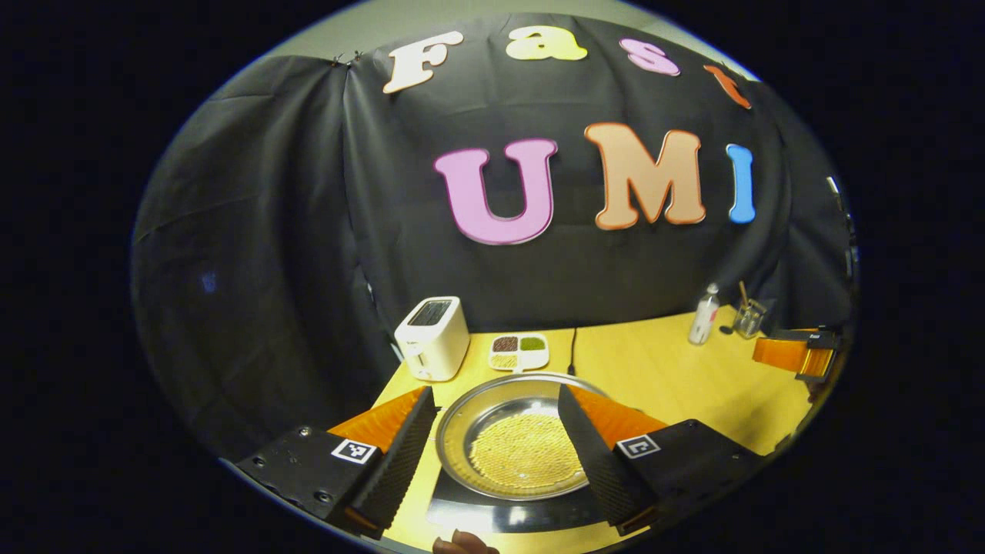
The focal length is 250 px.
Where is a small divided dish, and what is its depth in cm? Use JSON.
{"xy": [518, 351], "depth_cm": 62.4}
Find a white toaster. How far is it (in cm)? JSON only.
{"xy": [432, 337], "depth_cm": 49.8}
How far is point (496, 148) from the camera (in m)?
0.496
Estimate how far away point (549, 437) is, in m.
0.320
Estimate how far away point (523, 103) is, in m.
0.429
